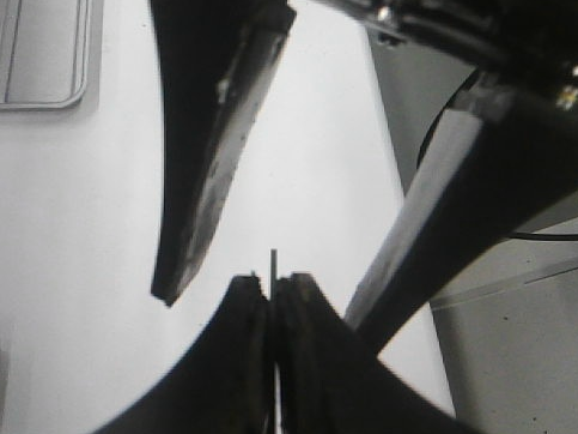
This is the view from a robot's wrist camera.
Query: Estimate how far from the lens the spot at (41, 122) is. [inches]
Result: 13 inches
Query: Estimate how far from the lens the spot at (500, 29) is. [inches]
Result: 4 inches
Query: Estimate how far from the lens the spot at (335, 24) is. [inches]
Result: 15 inches
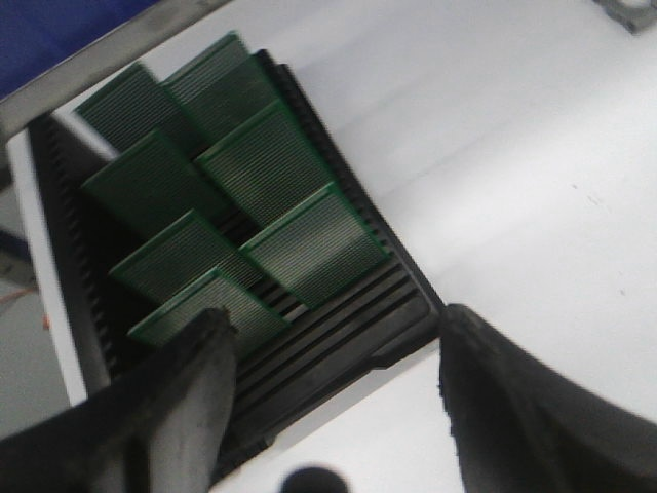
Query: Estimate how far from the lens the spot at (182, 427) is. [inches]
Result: 3 inches
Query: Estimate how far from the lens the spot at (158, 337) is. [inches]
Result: 11 inches
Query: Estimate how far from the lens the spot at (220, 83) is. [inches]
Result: 13 inches
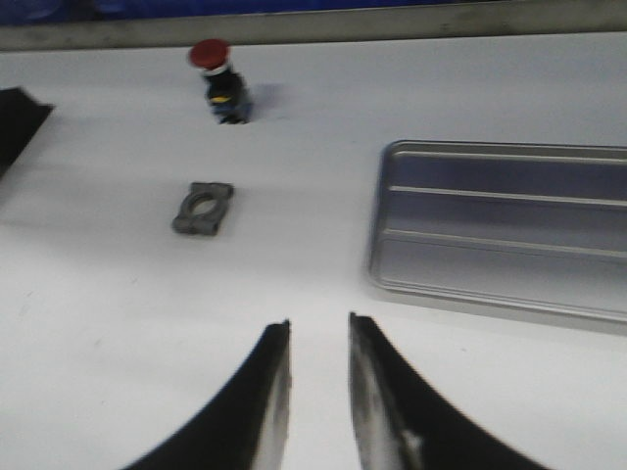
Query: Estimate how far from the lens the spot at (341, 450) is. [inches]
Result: 12 inches
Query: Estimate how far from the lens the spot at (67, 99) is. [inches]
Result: 22 inches
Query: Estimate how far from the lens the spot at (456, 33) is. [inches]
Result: 20 inches
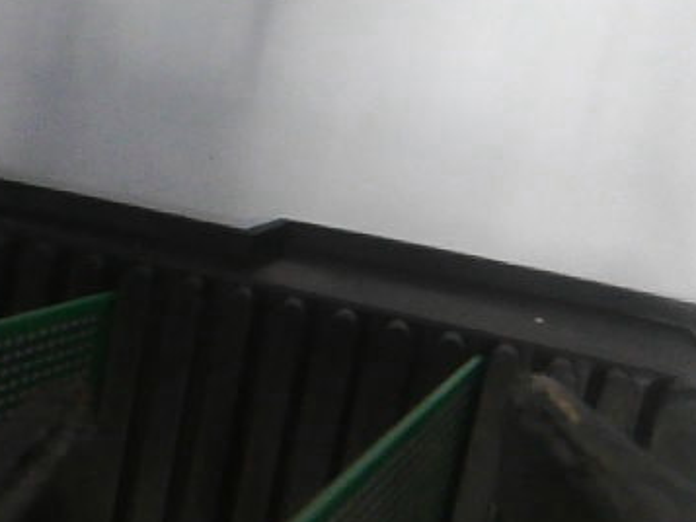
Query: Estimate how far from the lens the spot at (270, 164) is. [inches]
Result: 8 inches
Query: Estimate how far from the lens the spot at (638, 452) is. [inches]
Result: 4 inches
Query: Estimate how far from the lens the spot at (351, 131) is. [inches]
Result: 8 inches
